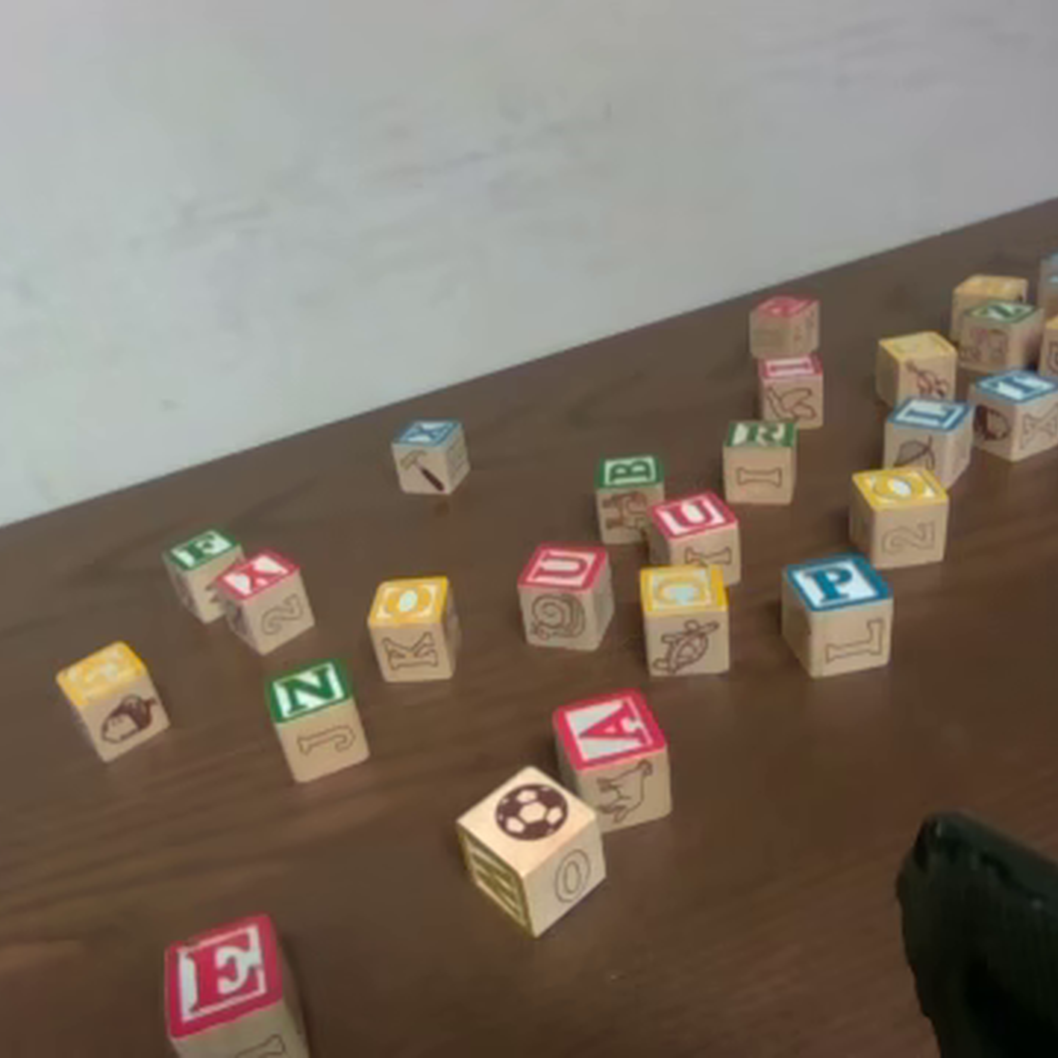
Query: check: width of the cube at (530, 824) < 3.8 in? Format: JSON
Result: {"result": true}
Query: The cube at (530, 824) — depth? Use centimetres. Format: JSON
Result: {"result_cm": 27.7}
